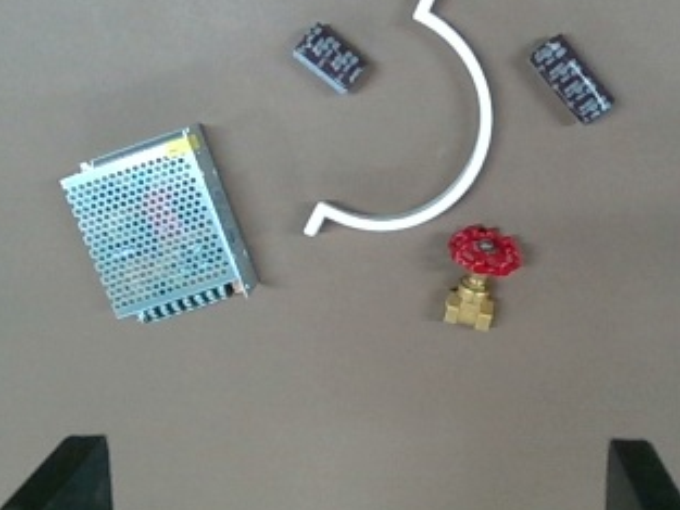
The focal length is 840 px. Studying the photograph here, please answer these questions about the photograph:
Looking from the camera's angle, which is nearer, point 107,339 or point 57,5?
point 57,5

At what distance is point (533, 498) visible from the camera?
2.214 feet

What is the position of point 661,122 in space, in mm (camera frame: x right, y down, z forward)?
(232, -95, 585)

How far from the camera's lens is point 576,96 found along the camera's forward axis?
1.845 feet

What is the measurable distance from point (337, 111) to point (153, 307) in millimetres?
199

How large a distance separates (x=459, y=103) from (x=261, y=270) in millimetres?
196

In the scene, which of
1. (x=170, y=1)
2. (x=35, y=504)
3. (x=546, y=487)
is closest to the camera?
(x=35, y=504)

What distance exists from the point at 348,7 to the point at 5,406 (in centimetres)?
42.0

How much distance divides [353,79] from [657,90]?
21.8 centimetres

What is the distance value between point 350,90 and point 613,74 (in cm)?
19.0

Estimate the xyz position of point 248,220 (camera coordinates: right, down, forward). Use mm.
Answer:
(-68, -27, 644)

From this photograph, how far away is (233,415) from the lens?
68.8cm

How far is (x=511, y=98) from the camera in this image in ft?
1.949

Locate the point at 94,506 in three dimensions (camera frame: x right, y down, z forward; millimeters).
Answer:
(-42, 43, 154)

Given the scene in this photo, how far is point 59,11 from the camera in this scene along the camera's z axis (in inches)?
24.42

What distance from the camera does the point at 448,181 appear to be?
2.022 ft

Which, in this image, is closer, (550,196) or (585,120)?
(585,120)

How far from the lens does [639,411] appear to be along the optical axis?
2.115 ft

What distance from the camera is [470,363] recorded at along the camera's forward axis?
2.138 ft

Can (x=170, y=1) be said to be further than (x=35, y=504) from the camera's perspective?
Yes

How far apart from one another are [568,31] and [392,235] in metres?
0.197

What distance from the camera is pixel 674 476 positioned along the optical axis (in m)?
0.655

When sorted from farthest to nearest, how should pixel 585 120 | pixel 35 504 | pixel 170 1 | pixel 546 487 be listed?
pixel 546 487, pixel 170 1, pixel 585 120, pixel 35 504
